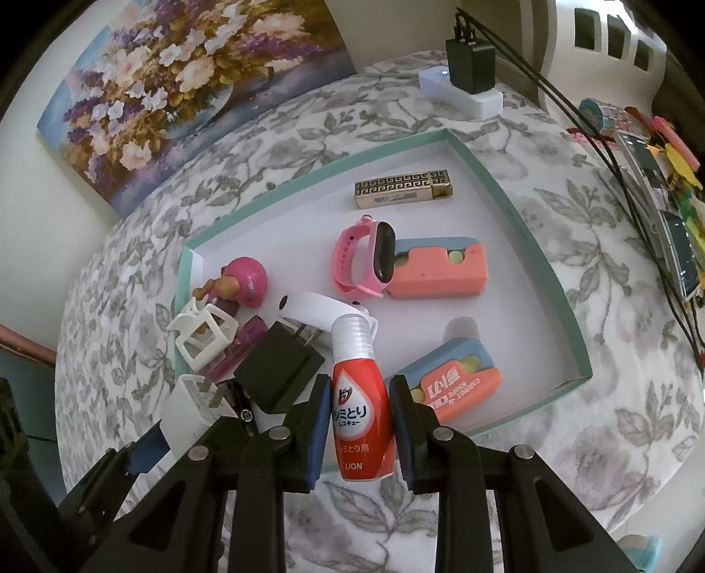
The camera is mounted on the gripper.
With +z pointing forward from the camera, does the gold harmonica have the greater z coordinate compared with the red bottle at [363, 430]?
Yes.

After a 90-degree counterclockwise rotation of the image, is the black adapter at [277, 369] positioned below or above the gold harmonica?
Below.

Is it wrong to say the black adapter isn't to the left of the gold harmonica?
Yes.

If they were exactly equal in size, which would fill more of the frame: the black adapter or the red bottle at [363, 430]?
The red bottle.

